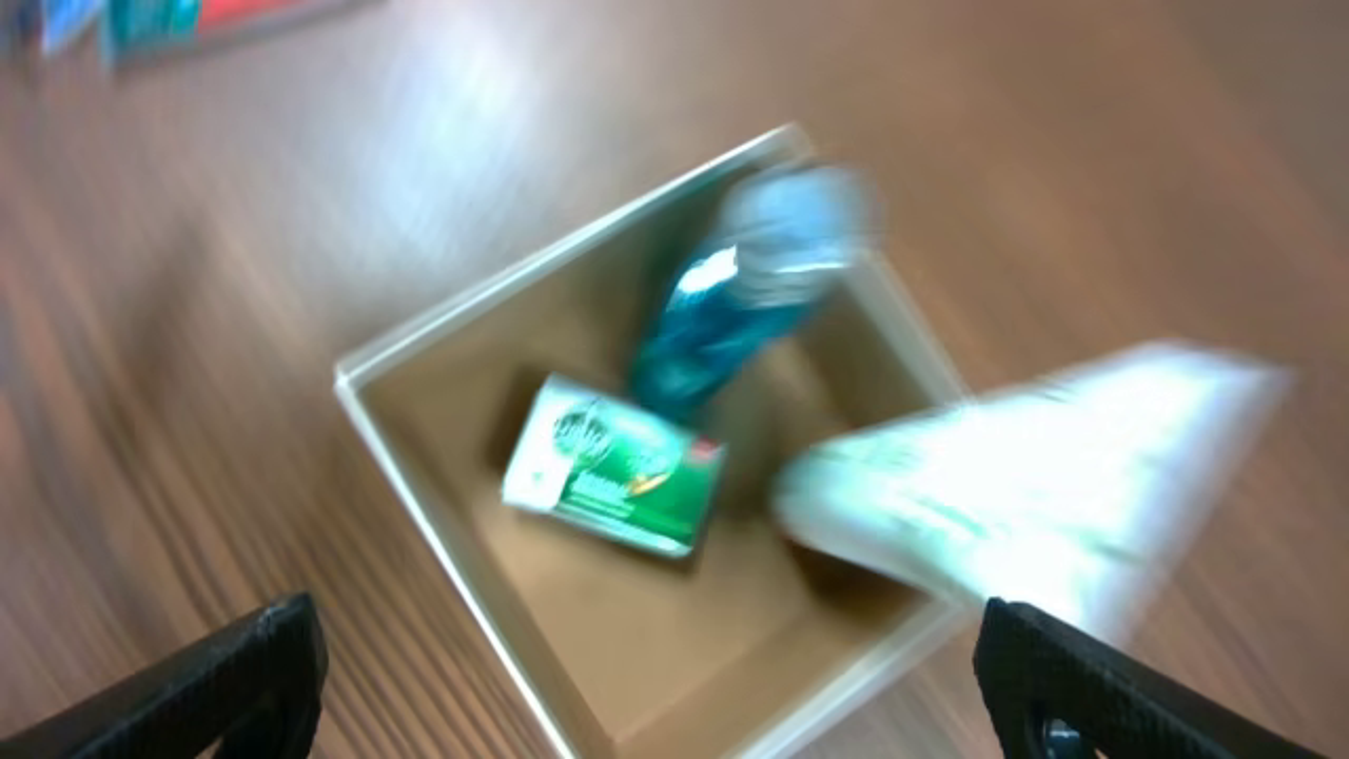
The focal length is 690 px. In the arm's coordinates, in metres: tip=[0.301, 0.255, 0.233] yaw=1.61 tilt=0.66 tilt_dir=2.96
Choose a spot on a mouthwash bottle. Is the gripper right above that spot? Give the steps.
Mouthwash bottle: pixel (755, 277)
Spot straight below the gripper: (586, 553)
Gap right in the picture ~ 0.038 m
Gap up in the picture ~ 0.085 m
Picture right, in the arm's axes = (cos(yaw), sin(yaw)) = (cos(1.61), sin(1.61)) = (-0.039, 0.999)
Picture up, in the arm's axes = (-sin(yaw), cos(yaw)) = (-0.999, -0.039)
Move = gap right * picture right + gap up * picture up = 0.038 * (-0.039, 0.999) + 0.085 * (-0.999, -0.039) = (-0.086, 0.035) m
Goal = tip + move = (0.301, 0.255) + (-0.086, 0.035) = (0.215, 0.290) m
Distance to move = sqrt((-0.086)**2 + 0.035**2) = 0.093 m
Lined up (within 0.02 m)? 0.093 >= 0.02, so no
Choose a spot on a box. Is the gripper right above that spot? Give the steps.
Box: pixel (709, 656)
Spot straight below the gripper: (586, 553)
Gap right in the picture ~ 0.060 m
Gap up in the picture ~ -0.048 m
Picture right, in the arm's axes = (cos(yaw), sin(yaw)) = (cos(1.61), sin(1.61)) = (-0.039, 0.999)
Picture up, in the arm's axes = (-sin(yaw), cos(yaw)) = (-0.999, -0.039)
Move = gap right * picture right + gap up * picture up = 0.060 * (-0.039, 0.999) + (-0.048) * (-0.999, -0.039) = (0.046, 0.062) m
Goal = tip + move = (0.301, 0.255) + (0.046, 0.062) = (0.347, 0.317) m
Distance to move = sqrt(0.046**2 + 0.062**2) = 0.077 m
Lined up (within 0.02 m)? 0.077 >= 0.02, so no
